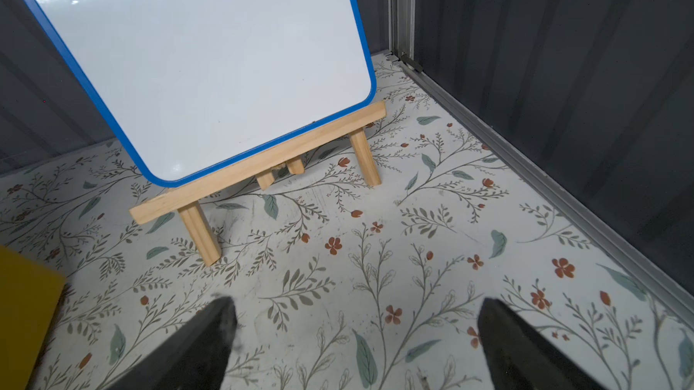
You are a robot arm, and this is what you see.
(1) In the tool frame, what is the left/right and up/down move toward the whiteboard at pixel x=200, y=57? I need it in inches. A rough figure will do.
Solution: left: 5 in; up: 3 in
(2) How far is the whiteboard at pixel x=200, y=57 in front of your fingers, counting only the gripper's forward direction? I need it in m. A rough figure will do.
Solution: approximately 0.14 m
